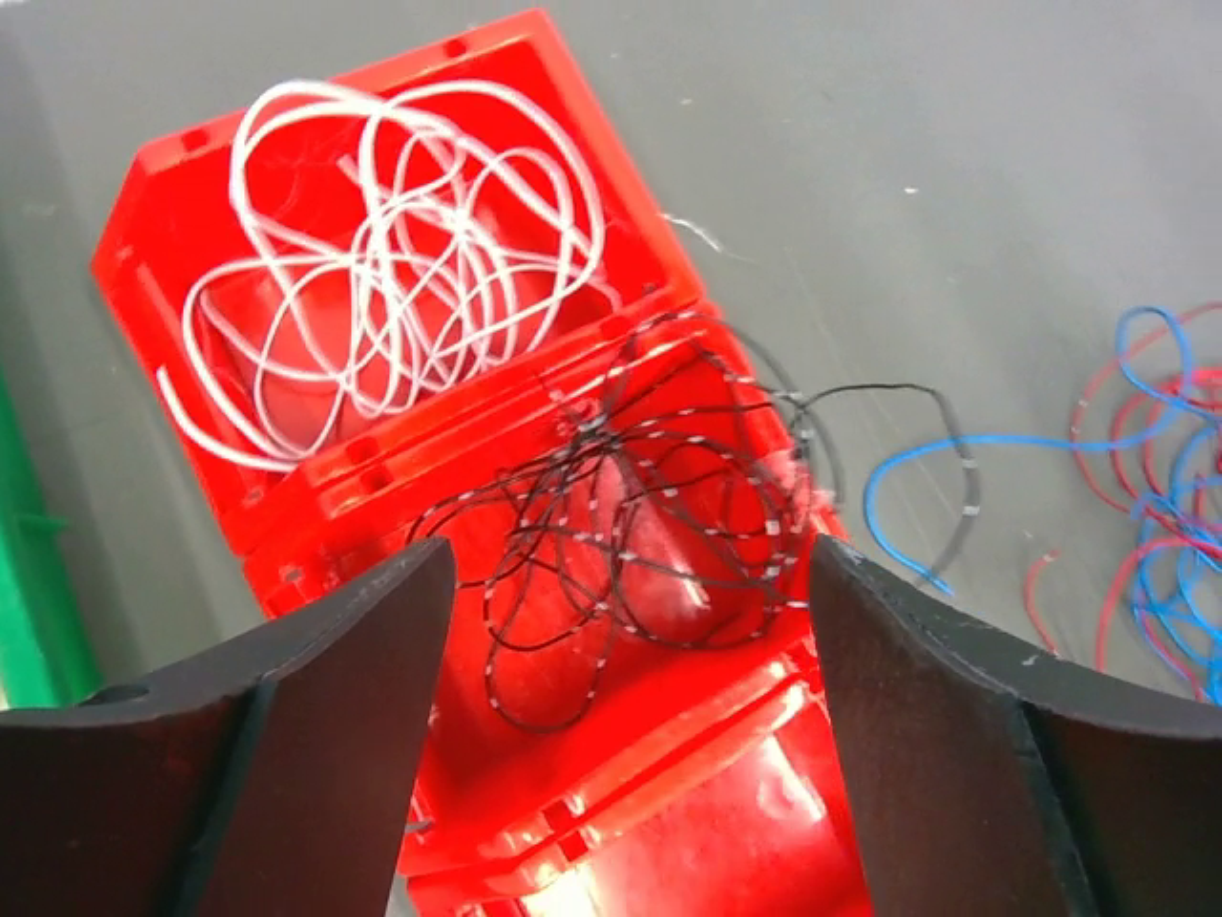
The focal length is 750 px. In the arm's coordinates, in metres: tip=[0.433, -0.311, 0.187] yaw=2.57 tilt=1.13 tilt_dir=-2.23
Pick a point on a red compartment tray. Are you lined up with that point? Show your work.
Red compartment tray: pixel (172, 228)
Going straight down, the gripper lands at: (556, 602)
Error right in the picture ≈ -0.141 m
Error up in the picture ≈ 0.121 m
Picture right, in the arm's axes = (cos(yaw), sin(yaw)) = (cos(2.57), sin(2.57)) = (-0.841, 0.541)
Picture up, in the arm's axes = (-sin(yaw), cos(yaw)) = (-0.541, -0.841)
Move = error right * picture right + error up * picture up = -0.141 * (-0.841, 0.541) + 0.121 * (-0.541, -0.841) = (0.053, -0.178) m
New position = tip + move = (0.433, -0.311) + (0.053, -0.178) = (0.486, -0.489) m
Distance to move = sqrt(0.053^2 + (-0.178)^2) = 0.186 m
Lined up (within 0.02 m)? 0.186 >= 0.02, so no
